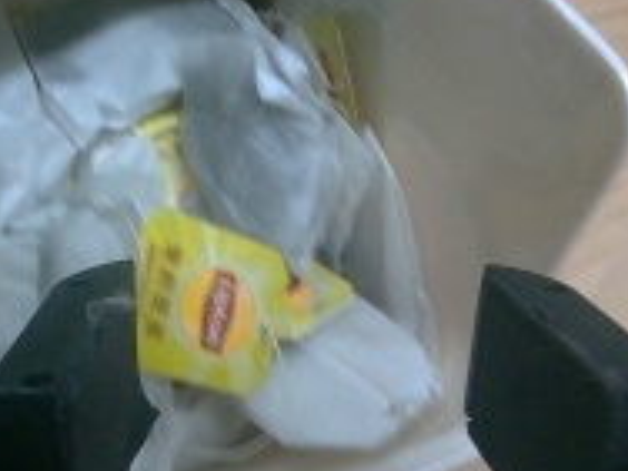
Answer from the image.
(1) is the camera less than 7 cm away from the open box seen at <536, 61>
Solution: no
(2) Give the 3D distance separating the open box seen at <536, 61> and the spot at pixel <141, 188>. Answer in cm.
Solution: 8 cm
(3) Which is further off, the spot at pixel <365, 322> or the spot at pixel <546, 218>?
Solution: the spot at pixel <365, 322>
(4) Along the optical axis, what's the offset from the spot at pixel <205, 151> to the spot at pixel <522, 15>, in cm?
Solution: -4 cm
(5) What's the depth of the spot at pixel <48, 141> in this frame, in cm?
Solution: 16 cm
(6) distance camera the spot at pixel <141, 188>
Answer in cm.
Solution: 16 cm
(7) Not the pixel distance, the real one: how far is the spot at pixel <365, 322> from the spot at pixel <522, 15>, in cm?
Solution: 7 cm
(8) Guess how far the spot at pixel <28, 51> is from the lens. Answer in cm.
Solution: 17 cm
